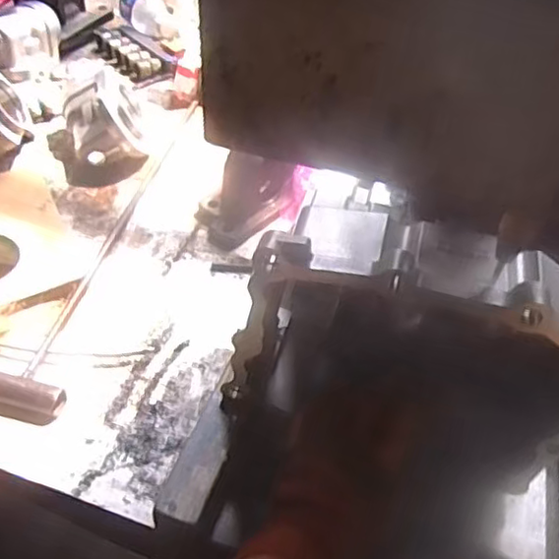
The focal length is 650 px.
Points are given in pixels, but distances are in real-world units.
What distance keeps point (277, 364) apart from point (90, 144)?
42.7cm

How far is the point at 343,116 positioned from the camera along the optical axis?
25.4 cm

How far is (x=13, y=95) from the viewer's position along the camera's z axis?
32.49 inches

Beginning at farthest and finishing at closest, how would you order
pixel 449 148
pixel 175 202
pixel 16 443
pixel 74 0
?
1. pixel 74 0
2. pixel 175 202
3. pixel 16 443
4. pixel 449 148

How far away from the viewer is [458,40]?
0.720ft

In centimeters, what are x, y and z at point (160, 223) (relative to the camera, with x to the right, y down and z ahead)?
(-13.7, -6.3, 75.0)

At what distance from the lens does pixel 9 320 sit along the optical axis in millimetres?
613

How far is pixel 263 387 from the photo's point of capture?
1.613 ft

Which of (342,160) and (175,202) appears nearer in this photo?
(342,160)

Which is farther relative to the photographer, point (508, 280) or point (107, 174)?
point (107, 174)

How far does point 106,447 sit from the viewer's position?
54.6cm

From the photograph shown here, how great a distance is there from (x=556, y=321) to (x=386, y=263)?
0.333ft

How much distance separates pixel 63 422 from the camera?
554 millimetres

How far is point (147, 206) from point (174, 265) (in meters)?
0.106

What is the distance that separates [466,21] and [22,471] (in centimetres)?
47.5

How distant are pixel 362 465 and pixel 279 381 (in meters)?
0.096

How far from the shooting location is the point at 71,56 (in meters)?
1.001

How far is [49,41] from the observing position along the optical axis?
950 mm

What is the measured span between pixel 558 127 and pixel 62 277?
1.728 feet

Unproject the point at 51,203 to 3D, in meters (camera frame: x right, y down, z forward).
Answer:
(-0.268, -0.089, 0.766)

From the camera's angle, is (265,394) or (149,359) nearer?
(265,394)

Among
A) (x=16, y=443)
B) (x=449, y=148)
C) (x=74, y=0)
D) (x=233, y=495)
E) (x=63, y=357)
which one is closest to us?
(x=449, y=148)

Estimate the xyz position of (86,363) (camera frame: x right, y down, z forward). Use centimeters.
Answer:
(-18.0, 7.8, 60.1)
